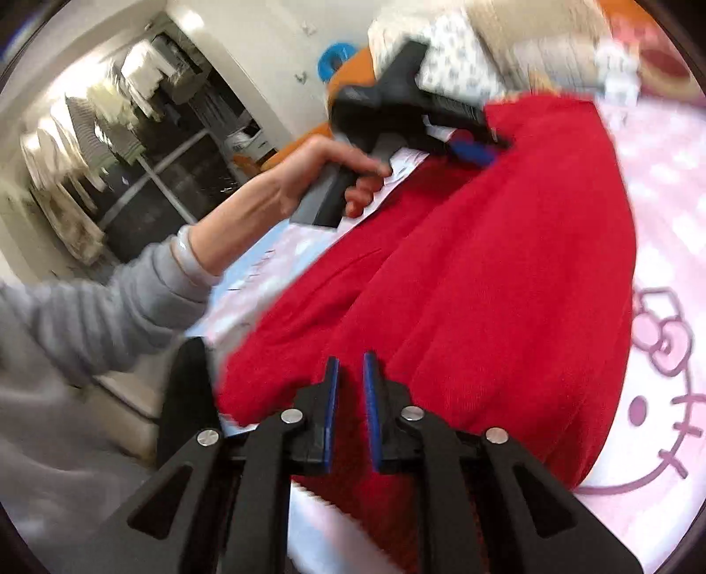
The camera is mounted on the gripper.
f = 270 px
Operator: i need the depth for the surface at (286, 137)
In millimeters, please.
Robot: Around 1418 millimeters.
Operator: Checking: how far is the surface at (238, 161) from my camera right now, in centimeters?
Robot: Around 204.8 centimeters.
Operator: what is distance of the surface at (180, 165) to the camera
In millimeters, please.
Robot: Around 2239 millimeters.
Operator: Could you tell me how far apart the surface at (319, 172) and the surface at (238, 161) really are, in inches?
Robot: Around 93.9 inches.
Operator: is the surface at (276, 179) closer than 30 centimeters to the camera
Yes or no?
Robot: Yes.
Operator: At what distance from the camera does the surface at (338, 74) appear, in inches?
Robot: Around 40.9 inches.
